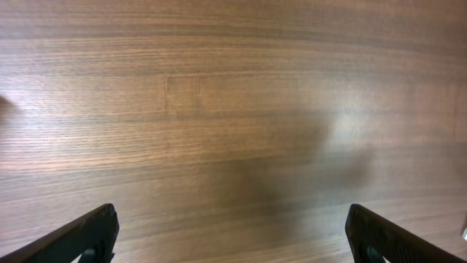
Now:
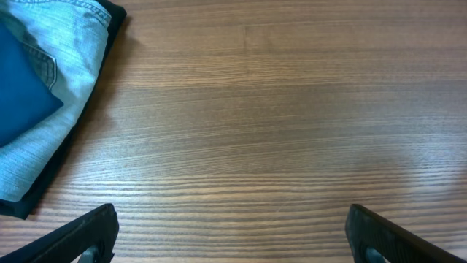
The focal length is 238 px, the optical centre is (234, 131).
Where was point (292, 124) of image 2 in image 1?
[215, 208]
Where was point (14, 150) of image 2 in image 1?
out of view
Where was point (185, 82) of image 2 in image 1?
[86, 162]
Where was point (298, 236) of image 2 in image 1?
out of view
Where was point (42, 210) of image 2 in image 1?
out of view
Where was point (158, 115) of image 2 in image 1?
[51, 209]
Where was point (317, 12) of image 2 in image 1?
[261, 57]
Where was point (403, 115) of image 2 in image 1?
[325, 189]
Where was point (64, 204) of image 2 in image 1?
out of view
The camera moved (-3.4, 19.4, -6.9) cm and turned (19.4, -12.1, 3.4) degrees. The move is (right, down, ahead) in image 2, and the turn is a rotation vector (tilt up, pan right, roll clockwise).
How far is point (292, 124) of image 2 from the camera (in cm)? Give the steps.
Same point in image 1: (215, 208)
Lens distortion: small
Corrected for the turn = (215, 208) rotated by (-19.4, 12.1, -3.4) degrees = (276, 314)
Disparity in y = 314 - 124 = 190 px
Pixels from centre = 314 - 131 = 183 px
Depth = (focal length × move down - pixels from centre × move ahead) / disparity = (238 × 19.4 - 183 × (-6.9)) / 190 = (4617.2 - (-1262.7)) / 190 = 5879.9 / 190 = 30.9 cm
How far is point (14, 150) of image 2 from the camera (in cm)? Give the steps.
Same point in image 1: out of view, so can't triangulate
Depth by eye ≈ 23.1 cm
